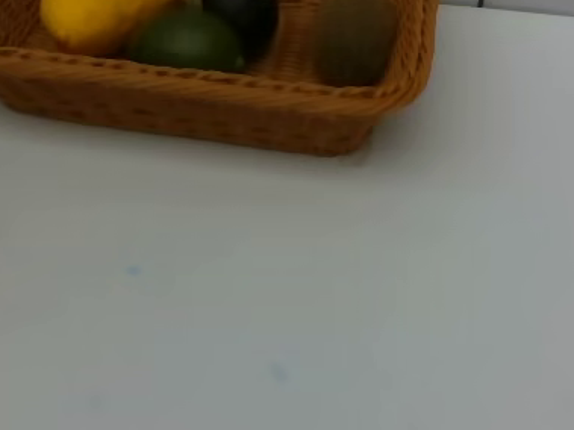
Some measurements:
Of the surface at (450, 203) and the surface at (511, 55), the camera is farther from the surface at (511, 55).
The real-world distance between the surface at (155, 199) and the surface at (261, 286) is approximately 9 centimetres.
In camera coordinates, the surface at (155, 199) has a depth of 53 centimetres.
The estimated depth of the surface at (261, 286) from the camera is 48 centimetres.
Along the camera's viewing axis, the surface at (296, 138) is 54 centimetres out.
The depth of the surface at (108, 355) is 45 centimetres.
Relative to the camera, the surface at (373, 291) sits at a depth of 48 centimetres.
